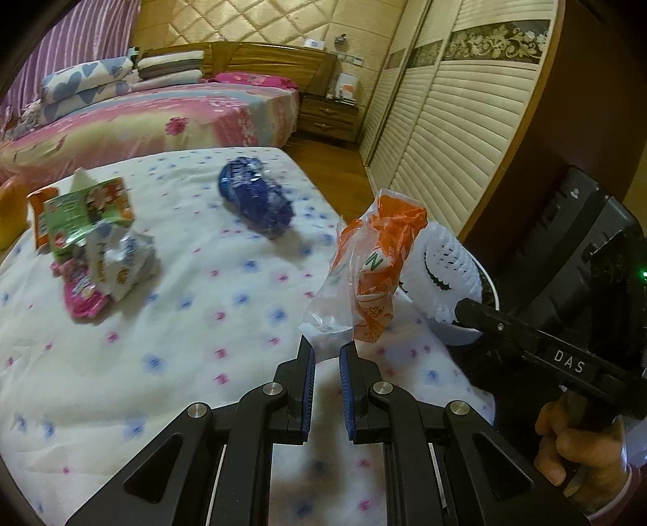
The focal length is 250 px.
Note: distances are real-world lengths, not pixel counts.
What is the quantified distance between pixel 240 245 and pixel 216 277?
1.59 inches

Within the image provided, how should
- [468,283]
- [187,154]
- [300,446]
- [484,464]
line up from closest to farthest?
[484,464]
[300,446]
[468,283]
[187,154]

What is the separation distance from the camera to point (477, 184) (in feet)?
1.803

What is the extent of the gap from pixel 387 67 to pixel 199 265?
1.905 meters

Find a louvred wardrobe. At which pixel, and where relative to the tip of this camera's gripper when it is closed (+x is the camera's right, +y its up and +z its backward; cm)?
[465, 134], offset (41.5, 46.7, -45.8)

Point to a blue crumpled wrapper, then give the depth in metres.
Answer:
(255,198), 0.204 metres

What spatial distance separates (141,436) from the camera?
0.085m

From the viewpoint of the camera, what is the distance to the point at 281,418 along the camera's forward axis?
2.66 inches

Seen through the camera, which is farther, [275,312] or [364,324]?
[275,312]

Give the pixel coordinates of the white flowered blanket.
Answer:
(182,356)

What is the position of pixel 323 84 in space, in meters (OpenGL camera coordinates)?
(-0.044, 1.444, -1.483)

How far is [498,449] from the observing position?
0.149 feet

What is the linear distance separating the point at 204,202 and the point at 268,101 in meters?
0.885

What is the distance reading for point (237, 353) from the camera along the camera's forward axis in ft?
0.465

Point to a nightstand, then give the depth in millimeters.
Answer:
(330, 113), 1628 millimeters

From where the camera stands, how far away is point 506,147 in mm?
428

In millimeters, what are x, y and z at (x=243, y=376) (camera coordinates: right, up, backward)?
(-50, -58, -132)

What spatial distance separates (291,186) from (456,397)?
279mm

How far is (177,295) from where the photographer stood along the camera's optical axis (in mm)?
154

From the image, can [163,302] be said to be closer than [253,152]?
Yes

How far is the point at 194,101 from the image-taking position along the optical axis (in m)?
0.540

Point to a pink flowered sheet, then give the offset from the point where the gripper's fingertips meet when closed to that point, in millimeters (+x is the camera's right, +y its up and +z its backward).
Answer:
(162, 117), offset (-414, 429, -294)
